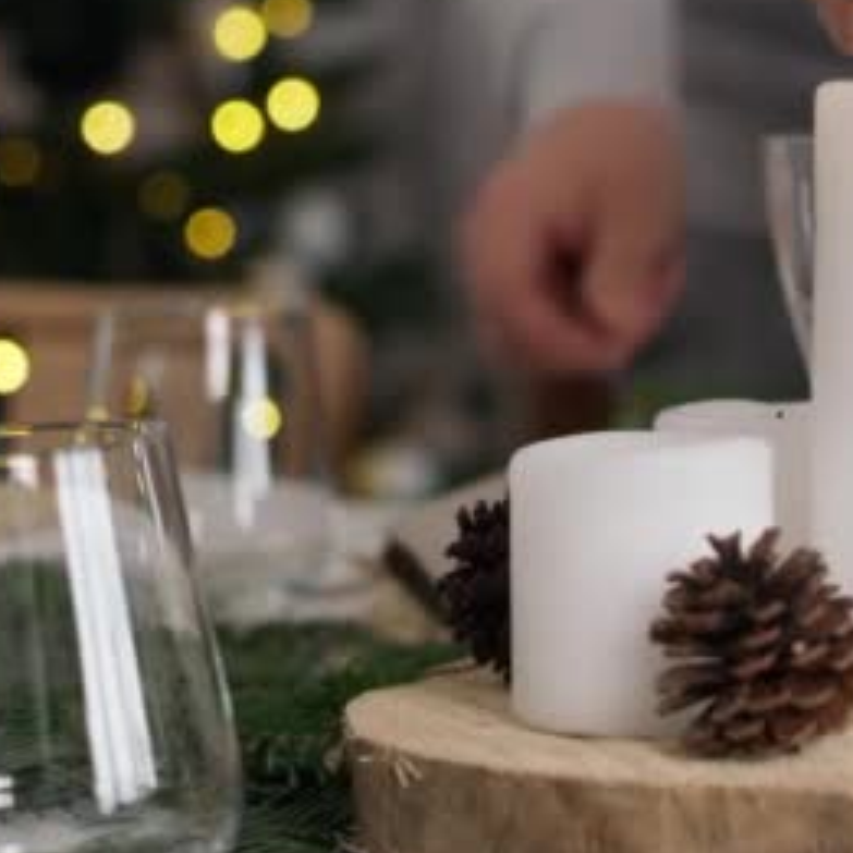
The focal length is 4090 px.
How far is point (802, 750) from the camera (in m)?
1.070
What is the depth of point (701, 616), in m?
1.060
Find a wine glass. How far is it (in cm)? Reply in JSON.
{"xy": [233, 442], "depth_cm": 148.3}
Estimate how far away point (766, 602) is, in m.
1.055
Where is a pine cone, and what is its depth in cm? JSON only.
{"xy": [759, 648], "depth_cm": 106.3}
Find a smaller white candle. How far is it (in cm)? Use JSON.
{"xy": [612, 563], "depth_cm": 108.9}
